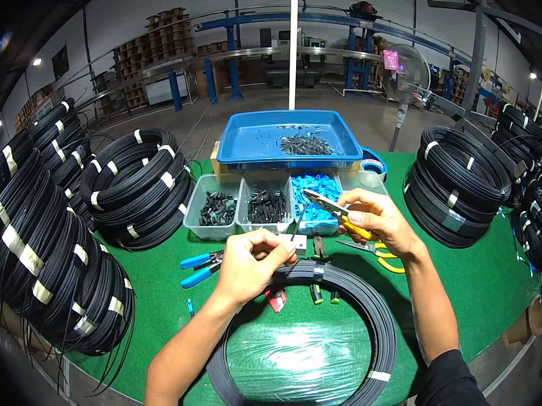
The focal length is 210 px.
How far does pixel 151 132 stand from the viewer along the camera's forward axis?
1.657ft

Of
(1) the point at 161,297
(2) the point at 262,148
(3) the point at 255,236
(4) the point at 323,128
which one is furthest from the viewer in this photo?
(4) the point at 323,128

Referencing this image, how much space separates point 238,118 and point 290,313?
572 mm

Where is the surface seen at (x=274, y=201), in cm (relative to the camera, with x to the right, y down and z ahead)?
(1.0, -0.4, 52.0)

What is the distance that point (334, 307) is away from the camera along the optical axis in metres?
0.344

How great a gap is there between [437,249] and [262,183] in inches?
19.56

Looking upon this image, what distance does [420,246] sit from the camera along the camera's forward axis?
0.755 ft

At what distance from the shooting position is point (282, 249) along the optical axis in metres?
0.258

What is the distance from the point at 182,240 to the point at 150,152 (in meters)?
0.309

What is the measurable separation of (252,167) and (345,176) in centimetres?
28.3

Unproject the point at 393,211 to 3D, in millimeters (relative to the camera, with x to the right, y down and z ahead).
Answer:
(165, 11, 247)

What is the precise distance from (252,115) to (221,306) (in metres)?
0.584

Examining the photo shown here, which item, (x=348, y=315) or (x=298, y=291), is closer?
(x=348, y=315)

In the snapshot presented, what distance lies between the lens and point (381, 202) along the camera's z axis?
10.05 inches

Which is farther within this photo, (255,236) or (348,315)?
(348,315)

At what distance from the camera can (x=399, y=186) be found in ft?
1.852

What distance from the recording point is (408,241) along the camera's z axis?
0.227 m

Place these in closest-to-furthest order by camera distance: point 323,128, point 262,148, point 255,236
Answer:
point 255,236 < point 262,148 < point 323,128

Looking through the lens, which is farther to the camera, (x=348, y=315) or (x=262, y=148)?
(x=262, y=148)

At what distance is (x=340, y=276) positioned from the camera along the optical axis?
33.7 centimetres

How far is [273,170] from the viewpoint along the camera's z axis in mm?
528

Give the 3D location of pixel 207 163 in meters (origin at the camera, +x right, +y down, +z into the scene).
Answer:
(-0.219, -0.136, 0.683)

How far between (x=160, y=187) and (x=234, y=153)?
0.705 ft
